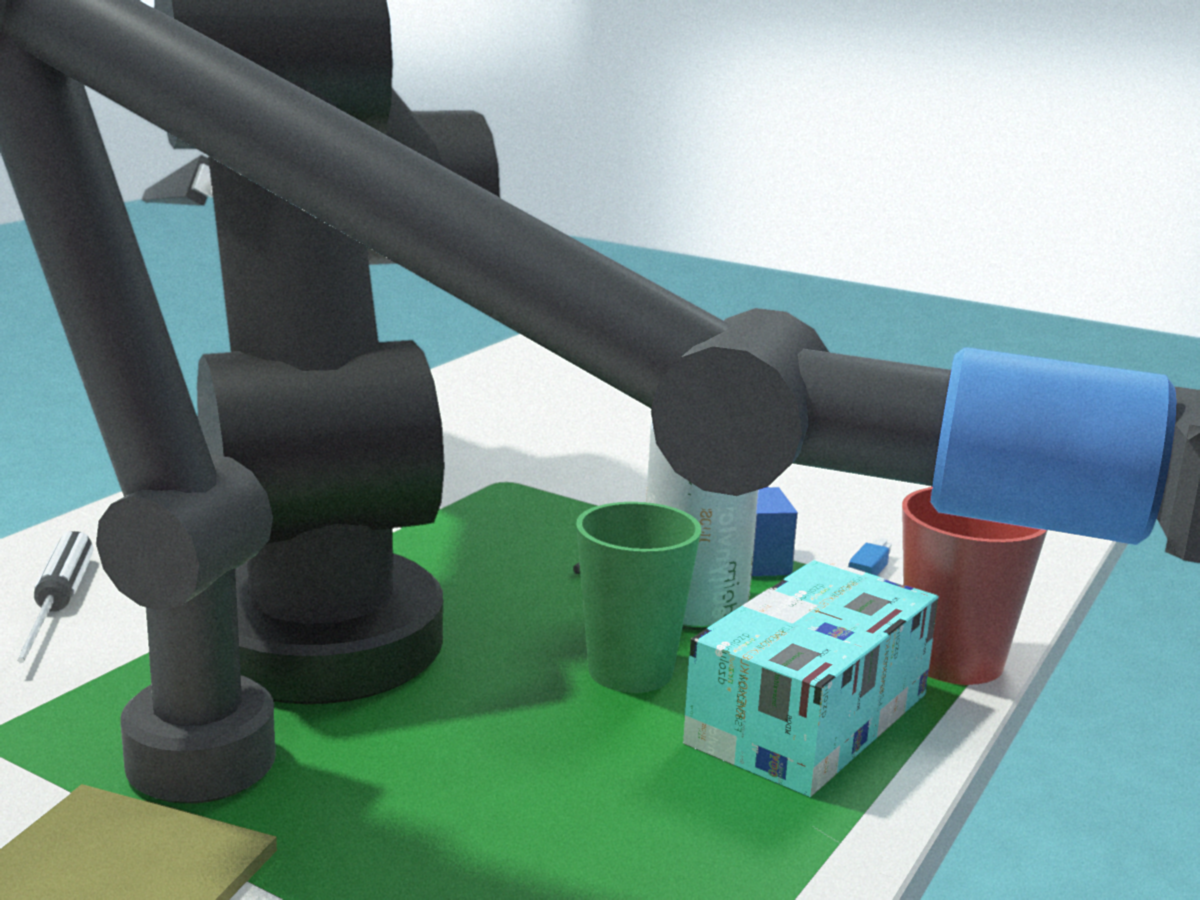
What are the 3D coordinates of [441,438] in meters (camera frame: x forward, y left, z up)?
(0.744, 0.082, 0.006)

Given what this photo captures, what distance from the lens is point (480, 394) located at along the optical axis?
125.4cm

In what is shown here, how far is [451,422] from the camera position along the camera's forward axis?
46.53 inches

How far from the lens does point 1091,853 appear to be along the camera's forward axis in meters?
2.07

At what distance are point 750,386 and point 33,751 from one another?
0.43 metres

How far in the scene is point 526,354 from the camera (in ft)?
4.51

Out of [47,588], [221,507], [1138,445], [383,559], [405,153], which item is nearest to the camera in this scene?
[1138,445]

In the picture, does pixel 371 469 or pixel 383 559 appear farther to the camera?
pixel 383 559

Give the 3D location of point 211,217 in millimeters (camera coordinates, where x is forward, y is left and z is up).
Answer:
(6008, 1630, 976)

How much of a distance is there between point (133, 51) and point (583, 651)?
41.5cm

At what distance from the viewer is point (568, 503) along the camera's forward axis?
1.03 meters

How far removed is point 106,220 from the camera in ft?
1.99

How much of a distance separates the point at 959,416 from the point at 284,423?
1.207 ft

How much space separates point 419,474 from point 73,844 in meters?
0.24

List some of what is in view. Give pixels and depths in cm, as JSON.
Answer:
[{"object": "box", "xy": [808, 673], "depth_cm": 68.1}, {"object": "cup", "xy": [968, 585], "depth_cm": 77.3}]

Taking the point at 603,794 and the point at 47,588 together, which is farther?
the point at 47,588

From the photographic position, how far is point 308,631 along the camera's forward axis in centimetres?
75.5

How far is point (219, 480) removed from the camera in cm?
64.8
